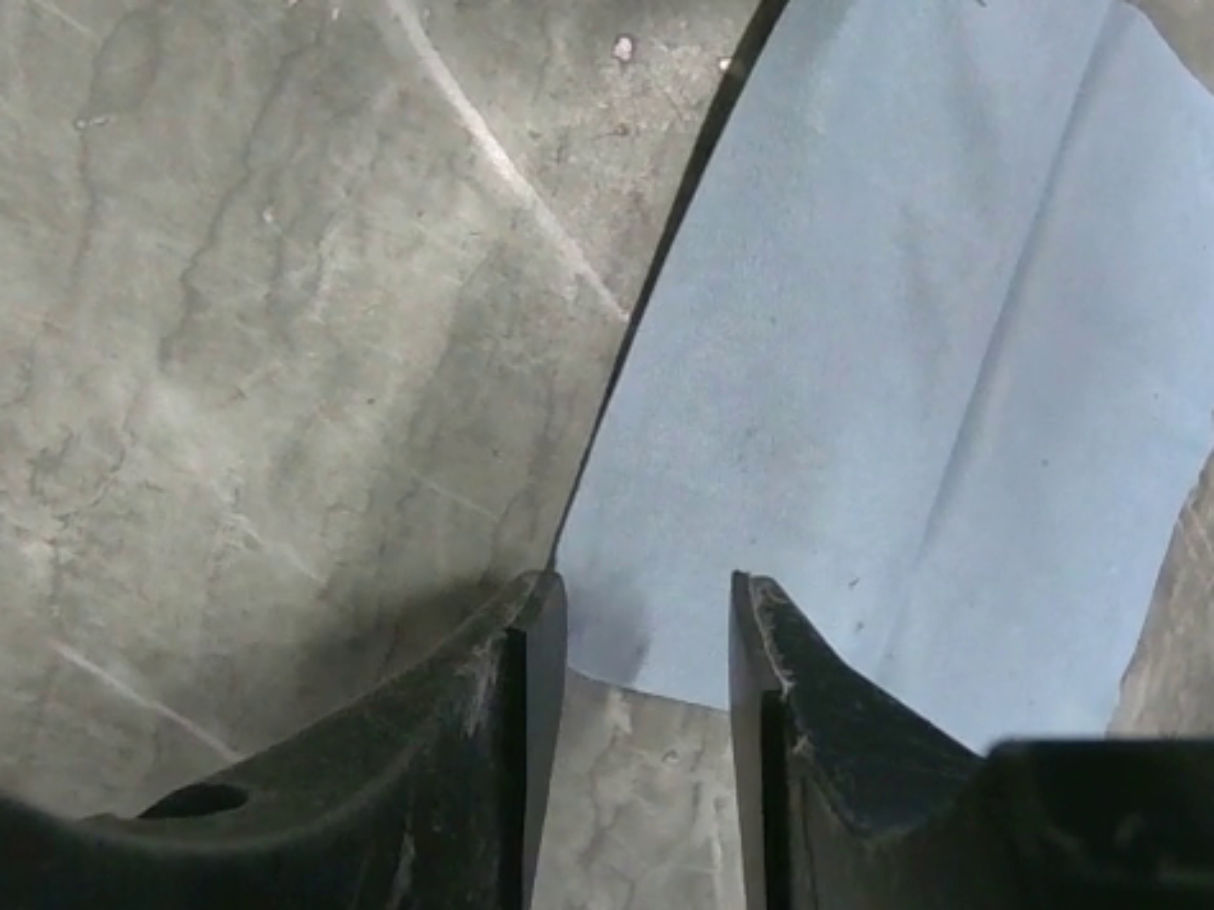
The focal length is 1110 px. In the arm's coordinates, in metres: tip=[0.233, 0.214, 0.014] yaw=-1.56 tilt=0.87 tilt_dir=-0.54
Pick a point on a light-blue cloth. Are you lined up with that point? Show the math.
Light-blue cloth: at (911, 420)
Spot straight below the gripper: (604, 579)
Gap right in the image ≈ 0.058 m
Gap up in the image ≈ 0.019 m
Image right, in the arm's axes = (cos(yaw), sin(yaw)) = (cos(-1.56), sin(-1.56)) = (0.011, -1.000)
Image up, in the arm's axes = (-sin(yaw), cos(yaw)) = (1.000, 0.011)
Move = gap right × image right + gap up × image up = 0.058 × (0.011, -1.000) + 0.019 × (1.000, 0.011) = (0.020, -0.058) m
Goal = tip + move = (0.233, 0.214) + (0.020, -0.058) = (0.253, 0.156) m
Distance to move = √(0.020² + (-0.058)²) = 0.061 m
Lined up (within 0.02 m)? 0.061 ≥ 0.02, so no
